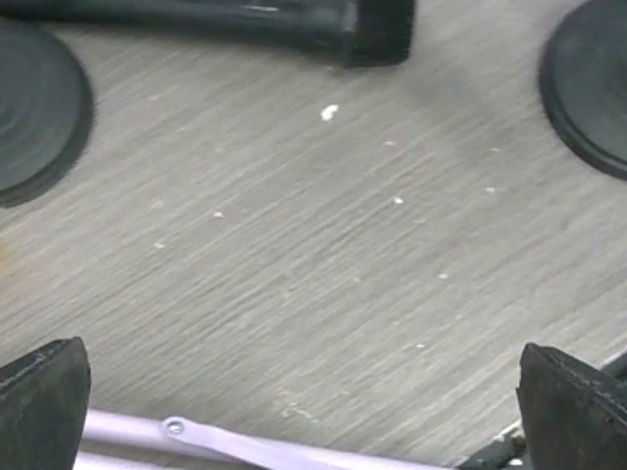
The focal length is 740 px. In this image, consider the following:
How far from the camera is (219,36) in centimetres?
40.5

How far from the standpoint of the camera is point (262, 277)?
14.96 inches

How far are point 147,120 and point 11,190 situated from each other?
0.265 ft

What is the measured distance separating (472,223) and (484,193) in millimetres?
18

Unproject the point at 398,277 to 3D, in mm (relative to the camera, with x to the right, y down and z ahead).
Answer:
(44, 22, 380)

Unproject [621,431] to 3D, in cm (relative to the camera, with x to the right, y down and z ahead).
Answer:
(4.3, 2.7, 10.0)

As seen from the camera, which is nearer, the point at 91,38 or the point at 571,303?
the point at 571,303

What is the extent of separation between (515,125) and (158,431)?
246mm

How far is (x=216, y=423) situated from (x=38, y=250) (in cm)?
13.0

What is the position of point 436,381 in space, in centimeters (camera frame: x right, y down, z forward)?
(6.1, 7.3, 36.2)

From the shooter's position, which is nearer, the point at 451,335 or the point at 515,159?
the point at 451,335

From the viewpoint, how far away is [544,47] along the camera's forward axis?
42.3 centimetres

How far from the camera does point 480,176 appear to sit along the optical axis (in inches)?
15.66

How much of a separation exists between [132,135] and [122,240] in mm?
60

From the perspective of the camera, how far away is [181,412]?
1.175ft

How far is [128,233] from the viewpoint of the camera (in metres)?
0.388

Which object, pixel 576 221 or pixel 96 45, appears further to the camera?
pixel 96 45

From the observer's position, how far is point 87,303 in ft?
1.233

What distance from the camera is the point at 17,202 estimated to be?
1.281 feet

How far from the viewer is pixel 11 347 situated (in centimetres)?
36.8

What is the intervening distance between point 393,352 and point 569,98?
0.543 ft
